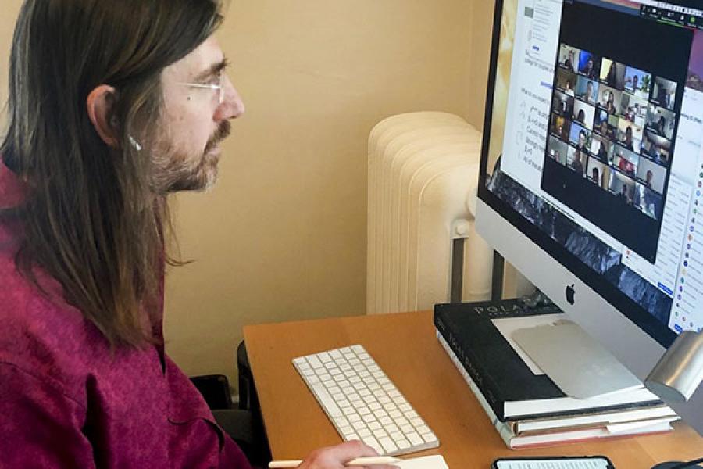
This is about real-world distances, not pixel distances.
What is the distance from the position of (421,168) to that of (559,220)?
45cm

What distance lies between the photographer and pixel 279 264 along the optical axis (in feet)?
6.74

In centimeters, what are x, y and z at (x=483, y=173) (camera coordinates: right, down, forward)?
(20, -9, 134)

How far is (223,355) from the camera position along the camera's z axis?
212cm

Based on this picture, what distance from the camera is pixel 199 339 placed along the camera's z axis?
209 centimetres

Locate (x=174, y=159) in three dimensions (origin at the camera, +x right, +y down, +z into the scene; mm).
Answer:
(-209, -89, 1066)

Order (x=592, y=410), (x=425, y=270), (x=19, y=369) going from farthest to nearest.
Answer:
(x=425, y=270)
(x=592, y=410)
(x=19, y=369)

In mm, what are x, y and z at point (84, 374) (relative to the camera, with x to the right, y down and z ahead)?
(-281, 148, 949)

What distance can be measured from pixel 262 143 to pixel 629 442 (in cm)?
107

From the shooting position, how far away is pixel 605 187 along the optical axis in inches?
40.6

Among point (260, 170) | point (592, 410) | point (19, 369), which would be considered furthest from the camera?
point (260, 170)

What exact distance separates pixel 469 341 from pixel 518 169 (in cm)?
25

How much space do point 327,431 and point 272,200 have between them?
0.91m

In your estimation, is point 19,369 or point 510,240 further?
point 510,240

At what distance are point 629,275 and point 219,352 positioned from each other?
1296 millimetres

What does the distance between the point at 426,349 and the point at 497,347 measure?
15 centimetres

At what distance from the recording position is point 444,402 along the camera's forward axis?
1.21 metres

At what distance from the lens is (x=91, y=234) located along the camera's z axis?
98cm

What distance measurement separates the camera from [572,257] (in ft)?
3.65

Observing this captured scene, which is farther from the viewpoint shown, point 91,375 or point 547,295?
point 547,295

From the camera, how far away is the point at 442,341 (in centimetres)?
135

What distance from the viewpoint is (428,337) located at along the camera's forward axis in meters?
1.38

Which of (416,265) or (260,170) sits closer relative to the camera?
(416,265)
